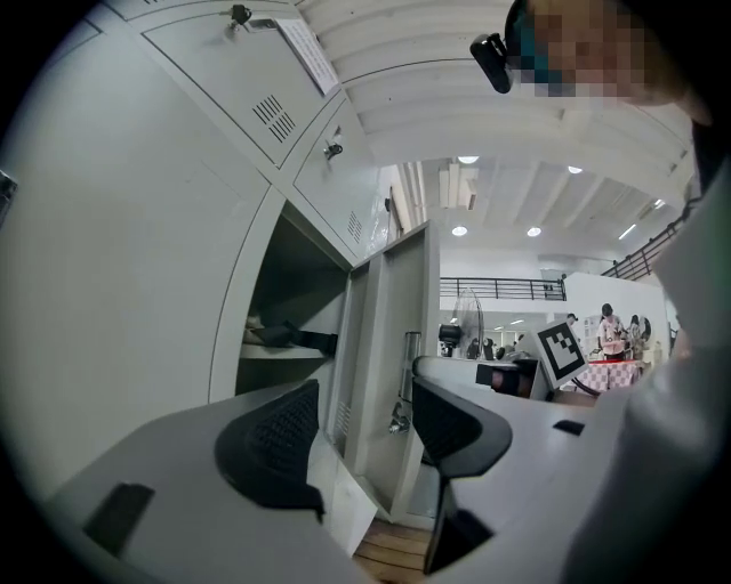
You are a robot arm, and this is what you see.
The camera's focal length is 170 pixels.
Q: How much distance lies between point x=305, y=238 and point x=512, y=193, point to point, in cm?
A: 548.2 centimetres
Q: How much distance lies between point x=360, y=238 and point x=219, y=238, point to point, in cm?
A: 36.0 centimetres
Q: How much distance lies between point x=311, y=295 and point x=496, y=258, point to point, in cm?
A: 674.7 centimetres
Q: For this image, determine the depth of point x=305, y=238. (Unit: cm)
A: 30.7 centimetres
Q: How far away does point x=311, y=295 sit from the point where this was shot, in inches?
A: 18.2 inches
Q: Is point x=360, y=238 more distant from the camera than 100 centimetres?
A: No
